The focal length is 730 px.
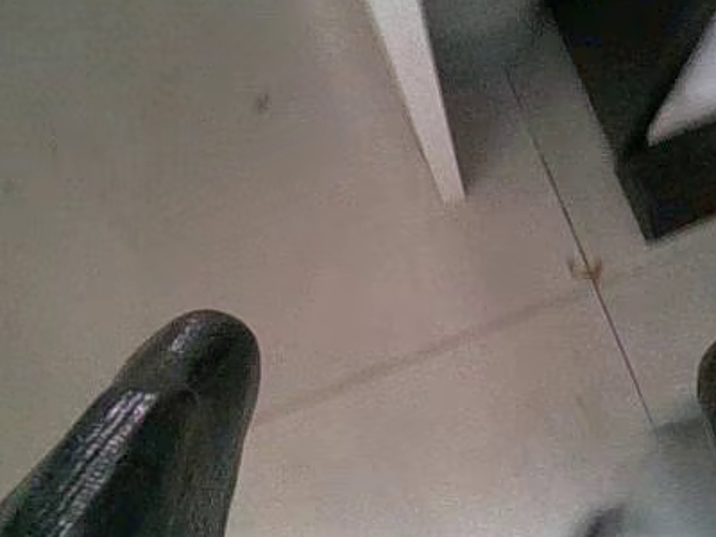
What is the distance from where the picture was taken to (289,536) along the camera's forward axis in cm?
57.8

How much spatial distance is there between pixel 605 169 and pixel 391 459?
11.20 inches

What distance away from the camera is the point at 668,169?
0.529 m

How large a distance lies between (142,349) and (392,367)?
1.639 feet

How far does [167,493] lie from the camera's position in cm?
6.9

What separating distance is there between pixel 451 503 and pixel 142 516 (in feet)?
1.729

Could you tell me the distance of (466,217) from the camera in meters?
0.588

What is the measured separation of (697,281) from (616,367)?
0.299 feet

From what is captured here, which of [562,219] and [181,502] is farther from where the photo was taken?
[562,219]

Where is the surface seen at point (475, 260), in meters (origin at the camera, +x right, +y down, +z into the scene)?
(0.093, -0.006, 0.582)

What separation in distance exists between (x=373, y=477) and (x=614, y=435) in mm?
191

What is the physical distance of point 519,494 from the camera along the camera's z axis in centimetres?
54.8

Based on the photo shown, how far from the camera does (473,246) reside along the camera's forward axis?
58.4 centimetres

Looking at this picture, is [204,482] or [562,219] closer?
[204,482]

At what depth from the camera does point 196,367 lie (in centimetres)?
8.4

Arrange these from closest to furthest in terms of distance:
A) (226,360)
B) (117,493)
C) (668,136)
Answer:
(117,493) < (226,360) < (668,136)

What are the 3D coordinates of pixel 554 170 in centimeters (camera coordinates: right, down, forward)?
(15.5, -7.7, 57.9)

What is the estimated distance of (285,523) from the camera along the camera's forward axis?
22.86 inches

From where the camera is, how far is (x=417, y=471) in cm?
56.7

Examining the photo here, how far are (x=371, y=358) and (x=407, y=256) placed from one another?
0.284 feet

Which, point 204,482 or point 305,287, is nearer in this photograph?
point 204,482

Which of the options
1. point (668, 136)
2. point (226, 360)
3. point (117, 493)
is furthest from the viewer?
point (668, 136)

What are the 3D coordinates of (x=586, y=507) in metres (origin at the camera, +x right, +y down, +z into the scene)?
(0.173, 0.182, 0.537)
